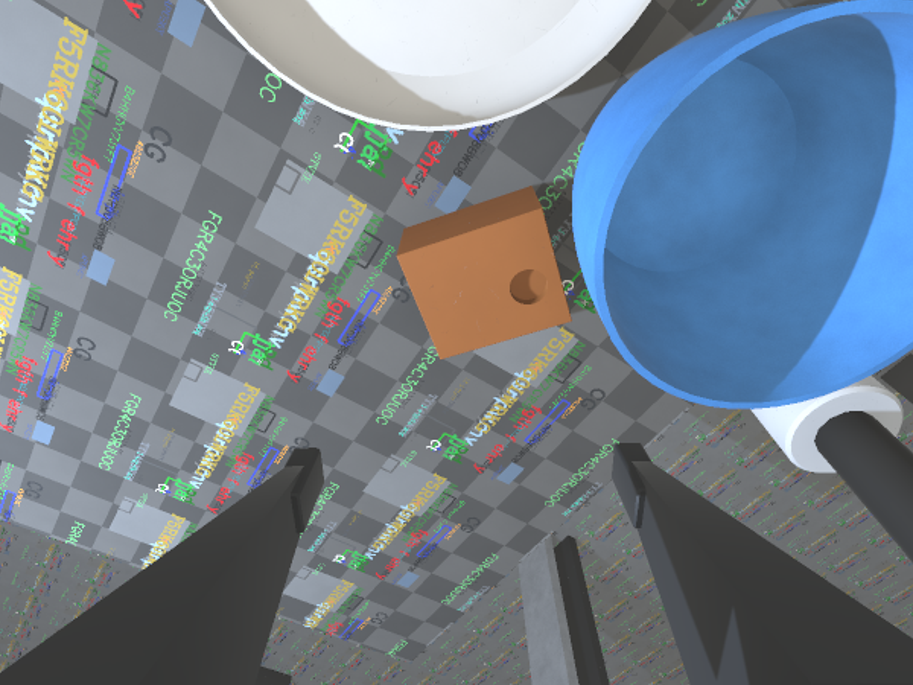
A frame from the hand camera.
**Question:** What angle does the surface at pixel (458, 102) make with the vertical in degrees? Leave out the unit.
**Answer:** 57

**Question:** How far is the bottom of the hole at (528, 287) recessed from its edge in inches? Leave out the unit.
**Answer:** 0.3

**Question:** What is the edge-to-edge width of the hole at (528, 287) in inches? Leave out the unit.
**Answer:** 0.9

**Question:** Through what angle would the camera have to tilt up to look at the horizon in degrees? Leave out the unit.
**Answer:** 60

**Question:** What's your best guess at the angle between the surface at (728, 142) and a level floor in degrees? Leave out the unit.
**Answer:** 0

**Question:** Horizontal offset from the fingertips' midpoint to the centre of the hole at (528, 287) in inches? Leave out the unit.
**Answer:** 2.2

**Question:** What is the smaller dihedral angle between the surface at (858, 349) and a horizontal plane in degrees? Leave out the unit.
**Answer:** 89

